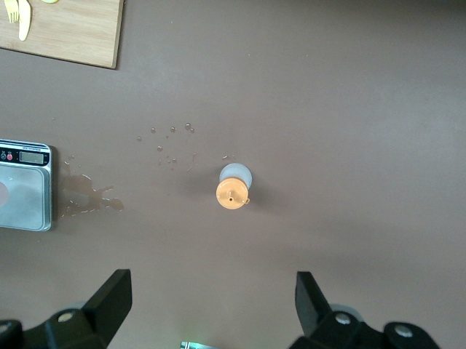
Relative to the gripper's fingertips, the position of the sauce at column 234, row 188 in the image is higher.
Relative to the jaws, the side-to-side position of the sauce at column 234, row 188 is 1.2 cm to the right.
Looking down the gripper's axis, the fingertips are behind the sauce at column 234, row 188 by 29.7 cm.
